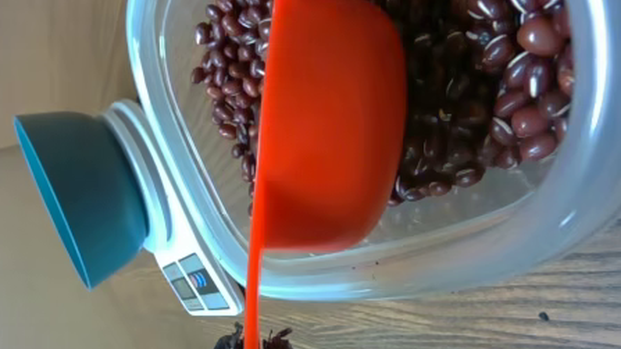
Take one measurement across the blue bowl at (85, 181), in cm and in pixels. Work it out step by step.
Physical size ≈ 14.1 cm
Opposite edges: (54, 113), (123, 265)
Apparent size = √((123 − 54)² + (265 − 113)²) = 167 px
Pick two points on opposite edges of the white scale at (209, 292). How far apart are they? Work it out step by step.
Physical size ≈ 20.6 cm
Opposite edges: (106, 112), (218, 314)
Apparent size = √((218 − 106)² + (314 − 112)²) = 231 px
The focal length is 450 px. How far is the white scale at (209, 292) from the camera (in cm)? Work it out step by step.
Depth = focal length × physical size / apparent size = 450 × 20.6 / 231 = 40.1 cm
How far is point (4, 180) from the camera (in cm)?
106.2
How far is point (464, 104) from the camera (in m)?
0.110
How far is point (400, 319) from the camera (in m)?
0.220
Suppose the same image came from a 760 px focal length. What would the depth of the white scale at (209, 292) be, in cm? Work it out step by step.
Depth = focal length × physical size / apparent size = 760 × 20.6 / 231 = 67.8 cm
